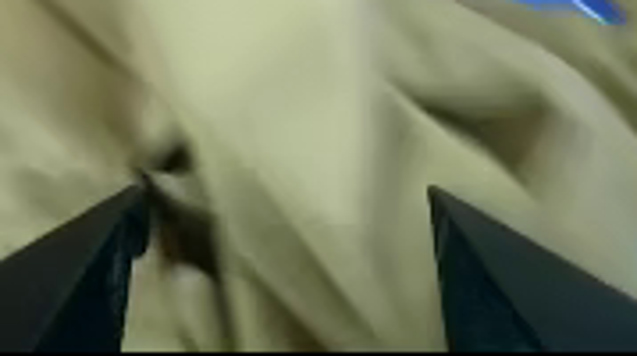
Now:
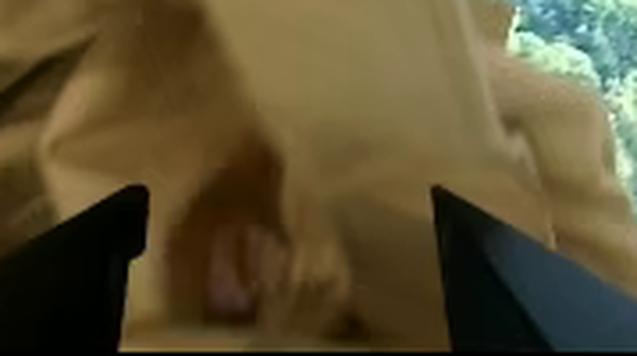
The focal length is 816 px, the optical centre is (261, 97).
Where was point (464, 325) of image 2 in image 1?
on the gripper
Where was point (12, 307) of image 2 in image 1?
on the gripper
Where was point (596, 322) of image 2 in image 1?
on the gripper
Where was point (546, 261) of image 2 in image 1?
on the gripper
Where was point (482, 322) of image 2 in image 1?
on the gripper
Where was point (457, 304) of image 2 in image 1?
on the gripper
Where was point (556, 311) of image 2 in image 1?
on the gripper
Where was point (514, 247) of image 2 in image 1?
on the gripper
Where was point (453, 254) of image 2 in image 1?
on the gripper
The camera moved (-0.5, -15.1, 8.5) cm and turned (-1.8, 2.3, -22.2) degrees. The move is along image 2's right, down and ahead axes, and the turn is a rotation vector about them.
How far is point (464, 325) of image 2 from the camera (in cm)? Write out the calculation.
Same point in image 1: it moves with the camera, so can't triangulate
Depth by eye ~ 14.7 cm
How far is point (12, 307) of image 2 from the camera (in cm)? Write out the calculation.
Same point in image 1: it moves with the camera, so can't triangulate
Depth by eye ~ 11.2 cm
